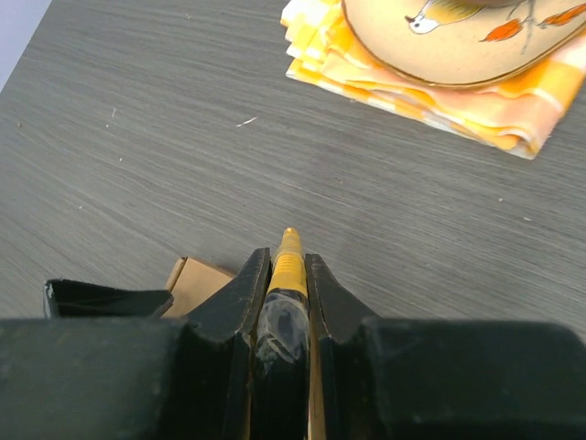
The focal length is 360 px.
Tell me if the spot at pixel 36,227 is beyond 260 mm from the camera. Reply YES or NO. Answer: YES
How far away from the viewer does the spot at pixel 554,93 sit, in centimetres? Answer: 24.1 cm
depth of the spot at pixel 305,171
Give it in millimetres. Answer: 319 mm
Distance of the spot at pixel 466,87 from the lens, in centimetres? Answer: 25.9 cm
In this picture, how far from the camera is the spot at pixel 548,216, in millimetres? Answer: 246 mm
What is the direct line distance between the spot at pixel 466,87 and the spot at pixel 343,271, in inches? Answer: 6.5 in
